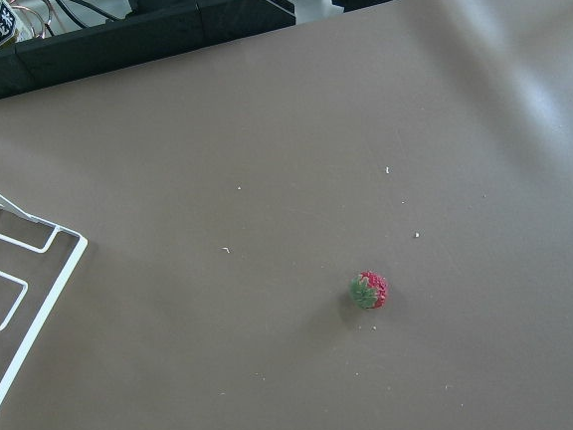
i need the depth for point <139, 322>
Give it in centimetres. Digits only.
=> 40.0
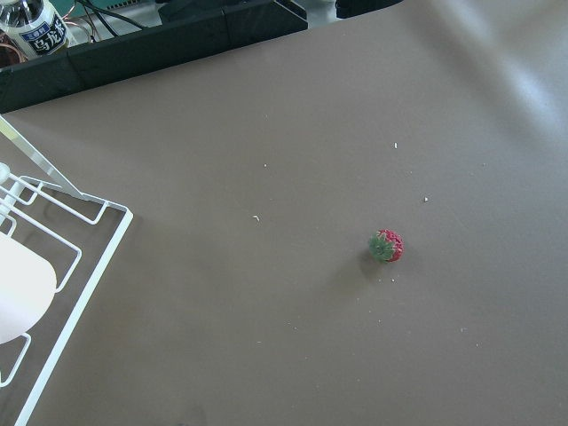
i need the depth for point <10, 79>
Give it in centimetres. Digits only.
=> 46.1
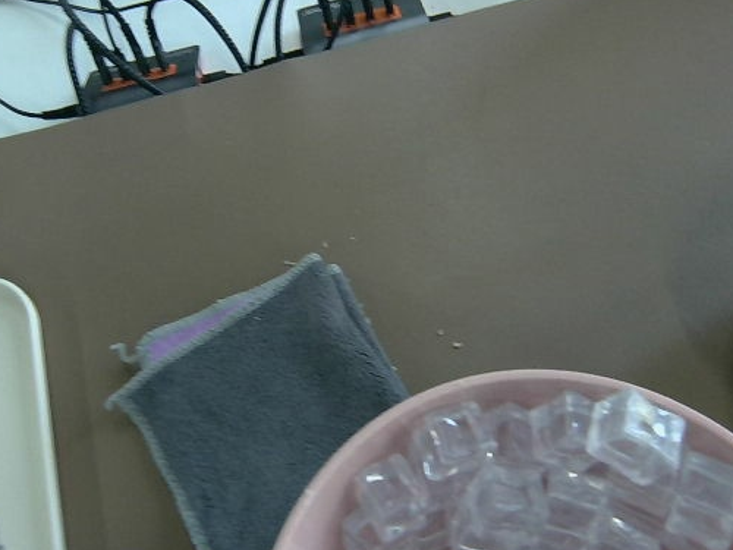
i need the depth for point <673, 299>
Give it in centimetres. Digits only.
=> 36.0
